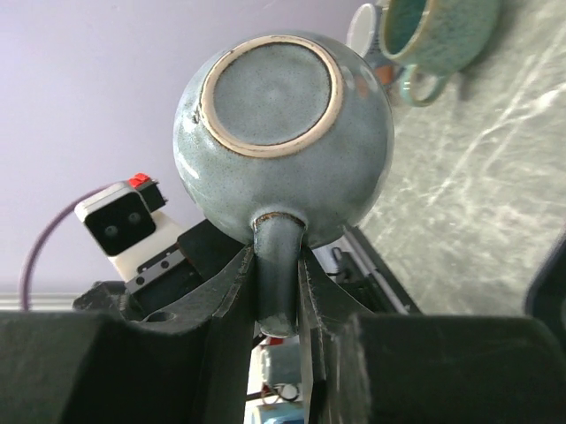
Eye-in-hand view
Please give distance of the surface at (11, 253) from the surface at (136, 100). 0.424 m
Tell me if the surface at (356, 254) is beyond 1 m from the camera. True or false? false
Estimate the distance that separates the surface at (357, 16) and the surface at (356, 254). 0.364 m
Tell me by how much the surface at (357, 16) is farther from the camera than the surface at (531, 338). 0.411 m
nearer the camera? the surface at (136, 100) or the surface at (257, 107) the surface at (257, 107)
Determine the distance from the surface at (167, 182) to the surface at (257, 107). 0.623 m
